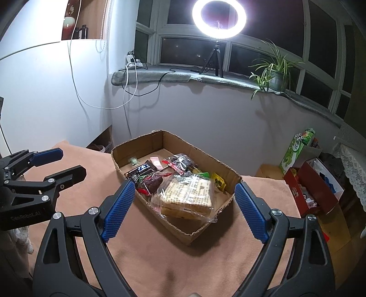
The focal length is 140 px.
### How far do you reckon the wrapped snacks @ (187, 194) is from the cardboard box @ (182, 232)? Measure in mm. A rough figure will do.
It's about 63 mm.

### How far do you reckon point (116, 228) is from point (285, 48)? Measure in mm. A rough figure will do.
It's about 1722 mm.

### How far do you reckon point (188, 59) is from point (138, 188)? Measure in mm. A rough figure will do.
It's about 1342 mm.

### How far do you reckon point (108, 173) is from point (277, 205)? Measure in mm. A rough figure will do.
It's about 429 mm.

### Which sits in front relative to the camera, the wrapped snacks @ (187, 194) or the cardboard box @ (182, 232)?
The closer one is the cardboard box.

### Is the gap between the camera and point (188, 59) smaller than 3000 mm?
Yep.

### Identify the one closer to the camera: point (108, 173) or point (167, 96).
point (108, 173)

